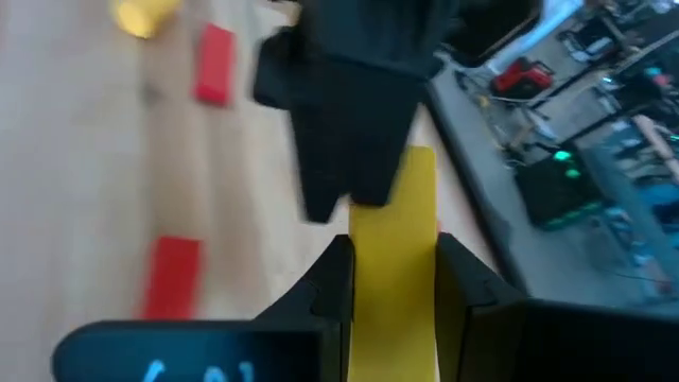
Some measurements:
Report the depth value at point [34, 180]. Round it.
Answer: The depth is 0.2 meters.
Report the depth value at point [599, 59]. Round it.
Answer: The depth is 3.0 meters.
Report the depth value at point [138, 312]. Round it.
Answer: The depth is 0.2 meters.
